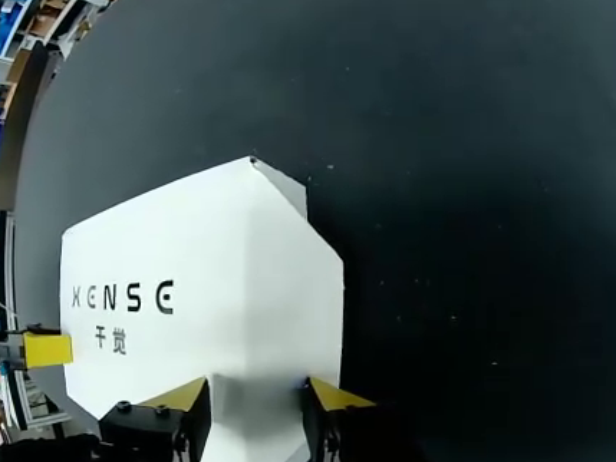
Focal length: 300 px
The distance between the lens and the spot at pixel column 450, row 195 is 11.7 centimeters.
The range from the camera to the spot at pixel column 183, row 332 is 10.9 centimeters.
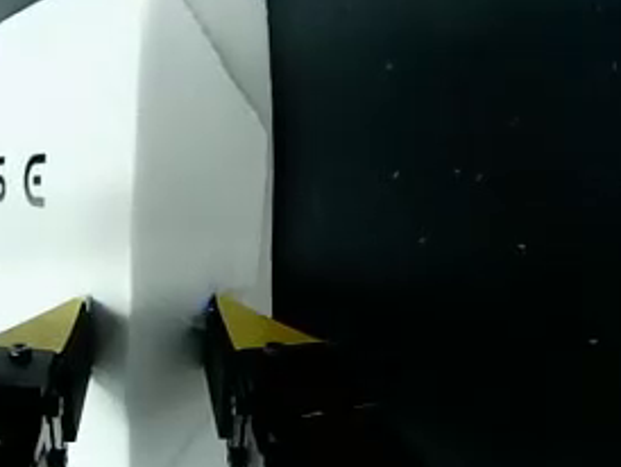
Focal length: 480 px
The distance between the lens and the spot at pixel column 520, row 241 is 9.6 centimeters.
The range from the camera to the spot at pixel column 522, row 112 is 9.1 centimeters.
